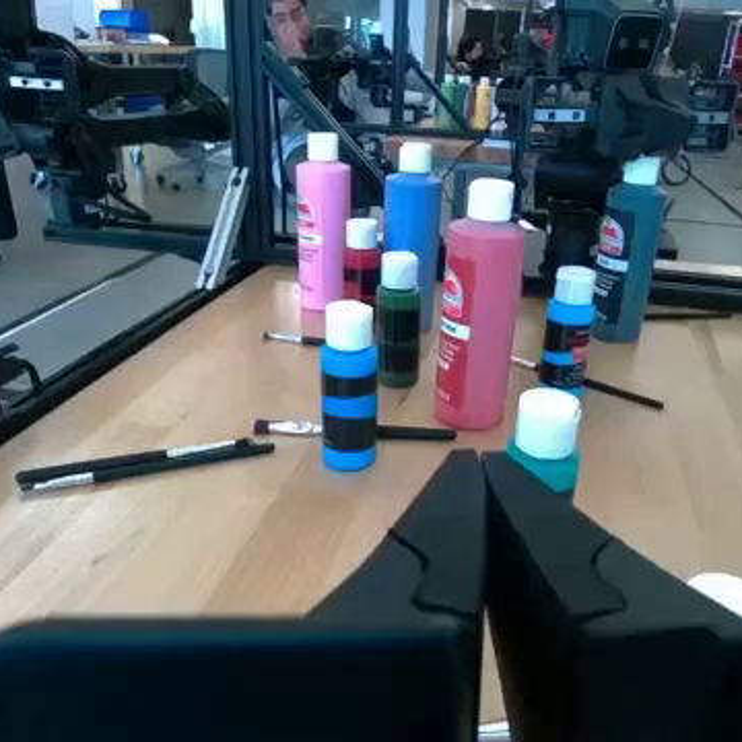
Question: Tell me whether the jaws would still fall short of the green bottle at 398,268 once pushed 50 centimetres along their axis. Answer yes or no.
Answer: no

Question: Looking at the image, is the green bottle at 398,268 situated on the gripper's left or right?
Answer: left

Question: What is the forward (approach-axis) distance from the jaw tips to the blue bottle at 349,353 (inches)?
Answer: ~10.4 inches

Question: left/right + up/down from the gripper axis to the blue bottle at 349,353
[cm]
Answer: left: 5.2 centimetres and down: 7.2 centimetres

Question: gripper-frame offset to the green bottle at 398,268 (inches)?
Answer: left: 1.1 inches, down: 1.9 inches and forward: 15.0 inches

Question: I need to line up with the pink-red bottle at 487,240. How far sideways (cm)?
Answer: right: 2.8 centimetres

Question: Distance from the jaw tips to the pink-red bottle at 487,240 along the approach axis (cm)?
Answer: ~30.6 centimetres

